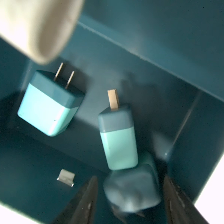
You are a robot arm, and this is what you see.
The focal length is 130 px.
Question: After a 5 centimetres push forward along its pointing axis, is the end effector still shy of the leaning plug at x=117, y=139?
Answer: nope

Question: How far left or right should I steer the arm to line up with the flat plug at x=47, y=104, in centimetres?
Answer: To be in line with the flat plug at x=47, y=104, the fingertips should slide 9 centimetres left.

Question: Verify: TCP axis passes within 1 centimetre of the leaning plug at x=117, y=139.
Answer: nope

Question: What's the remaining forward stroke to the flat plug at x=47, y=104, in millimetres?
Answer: The fingertips would draw level with the flat plug at x=47, y=104 after a forward move of 54 millimetres.

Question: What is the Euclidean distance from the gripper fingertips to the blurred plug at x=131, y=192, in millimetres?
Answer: The blurred plug at x=131, y=192 is located 17 millimetres from the end effector's fingertips.

